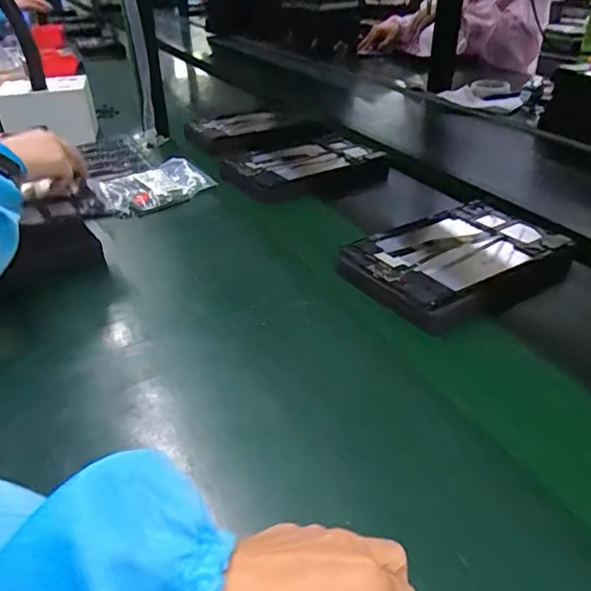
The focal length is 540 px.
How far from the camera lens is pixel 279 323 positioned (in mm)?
532

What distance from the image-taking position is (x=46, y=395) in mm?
466

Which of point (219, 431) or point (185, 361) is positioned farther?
point (185, 361)

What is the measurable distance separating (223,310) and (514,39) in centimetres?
144.8

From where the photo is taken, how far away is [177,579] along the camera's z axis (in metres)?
0.23

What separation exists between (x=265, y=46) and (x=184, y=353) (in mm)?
1736

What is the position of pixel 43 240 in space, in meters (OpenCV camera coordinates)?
(-0.300, -0.066, 0.640)

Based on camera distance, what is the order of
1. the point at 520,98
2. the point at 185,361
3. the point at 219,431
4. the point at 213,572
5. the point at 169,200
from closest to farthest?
the point at 213,572
the point at 219,431
the point at 185,361
the point at 169,200
the point at 520,98

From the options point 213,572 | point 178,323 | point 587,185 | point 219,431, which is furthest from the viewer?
point 587,185

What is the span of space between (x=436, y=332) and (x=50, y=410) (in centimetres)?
35.3

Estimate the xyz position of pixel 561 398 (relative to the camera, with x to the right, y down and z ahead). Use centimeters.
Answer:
(22.5, 8.7, 45.8)

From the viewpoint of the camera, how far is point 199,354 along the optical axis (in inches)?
19.30

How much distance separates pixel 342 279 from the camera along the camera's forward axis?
591 mm

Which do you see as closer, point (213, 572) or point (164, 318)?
point (213, 572)

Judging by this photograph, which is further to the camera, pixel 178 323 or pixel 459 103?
pixel 459 103

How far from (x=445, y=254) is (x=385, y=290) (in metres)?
0.10

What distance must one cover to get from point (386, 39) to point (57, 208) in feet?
5.45

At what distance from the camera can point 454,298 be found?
1.771 feet

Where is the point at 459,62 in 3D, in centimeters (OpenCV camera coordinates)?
(51.6, -73.1, 170.3)

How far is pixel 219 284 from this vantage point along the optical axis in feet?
1.93

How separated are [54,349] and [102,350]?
6.1cm

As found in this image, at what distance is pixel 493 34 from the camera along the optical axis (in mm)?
1526

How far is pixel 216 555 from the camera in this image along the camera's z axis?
0.811 feet
